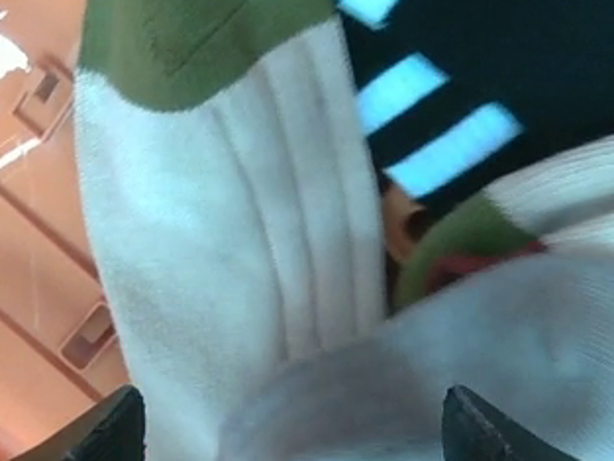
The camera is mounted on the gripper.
Am I right that the beige sock located at (563, 344) is closer to the camera than pixel (146, 381), or not? True or false? -> true
If you stretched a string from the beige sock located at (563, 344) straight to pixel (118, 24), how long would it be, in metres? Tell me briefly. -> Looks like 0.109 m.
Compute the depth of pixel (422, 291) in camera coordinates. (in metres) Tell me briefly. -> 0.170 m, roughly.
What is the direct line distance between pixel (287, 40) and pixel (312, 95), in metres? Tell me briefly. -> roughly 0.012 m
Camera-to-pixel (312, 95) range, in metres? Tell me briefly. -> Around 0.162 m.
